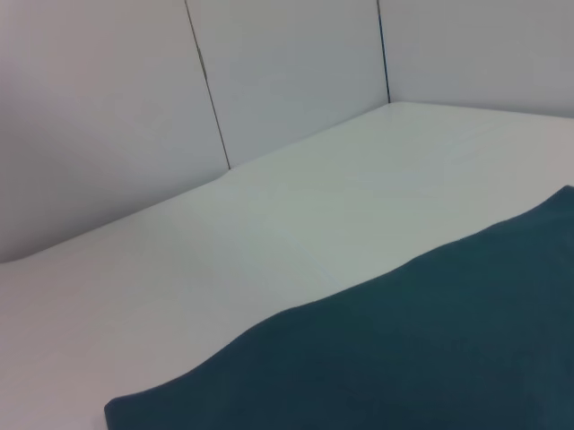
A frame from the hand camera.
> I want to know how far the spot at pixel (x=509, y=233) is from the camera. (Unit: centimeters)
54.3 cm
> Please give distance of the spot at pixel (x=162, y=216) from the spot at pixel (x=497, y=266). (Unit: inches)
18.4 in
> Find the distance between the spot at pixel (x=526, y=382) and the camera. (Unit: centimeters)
37.1 cm
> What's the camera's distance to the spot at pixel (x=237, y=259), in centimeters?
62.1 cm
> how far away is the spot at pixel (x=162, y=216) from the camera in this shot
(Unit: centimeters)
78.7 cm
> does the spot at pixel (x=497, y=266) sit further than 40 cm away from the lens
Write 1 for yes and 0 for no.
1
